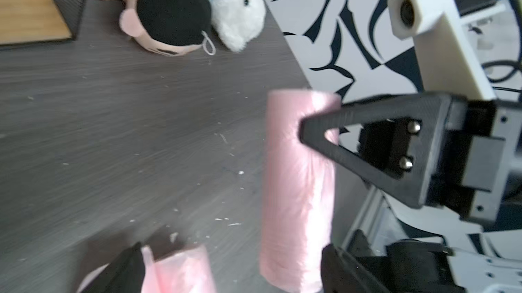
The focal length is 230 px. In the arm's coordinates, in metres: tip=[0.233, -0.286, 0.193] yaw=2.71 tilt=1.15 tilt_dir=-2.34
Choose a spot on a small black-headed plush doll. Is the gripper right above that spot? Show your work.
Small black-headed plush doll: at (164, 18)
Going straight down, the gripper lands at: (116, 276)
Offset right in the image ≈ -0.024 m, ignoring height (the point only appears right of the landing spot because of the viewpoint)
Offset up in the image ≈ 0.244 m
Image right, in the arm's axes = (cos(yaw), sin(yaw)) = (cos(2.71), sin(2.71)) = (-0.908, 0.418)
Image up, in the arm's axes = (-sin(yaw), cos(yaw)) = (-0.418, -0.908)
Move = offset right × image right + offset up × image up = -0.024 × (-0.908, 0.418) + 0.244 × (-0.418, -0.908) = (-0.080, -0.232) m
Goal = tip + move = (0.233, -0.286) + (-0.080, -0.232) = (0.153, -0.518) m
Distance to move = √((-0.080)² + (-0.232)²) = 0.245 m
Lined up (within 0.02 m)? 0.245 ≥ 0.02, so no
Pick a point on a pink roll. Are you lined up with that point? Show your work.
Pink roll: at (299, 173)
Going straight down, the gripper lands at: (116, 276)
Offset right in the image ≈ 0.071 m
Offset up in the image ≈ 0.057 m
Image right, in the arm's axes = (cos(yaw), sin(yaw)) = (cos(2.71), sin(2.71)) = (-0.908, 0.418)
Image up, in the arm's axes = (-sin(yaw), cos(yaw)) = (-0.418, -0.908)
Move = offset right × image right + offset up × image up = 0.071 × (-0.908, 0.418) + 0.057 × (-0.418, -0.908) = (-0.088, -0.022) m
Goal = tip + move = (0.233, -0.286) + (-0.088, -0.022) = (0.145, -0.308) m
Distance to move = √((-0.088)² + (-0.022)²) = 0.091 m
Lined up (within 0.02 m)? 0.091 ≥ 0.02, so no
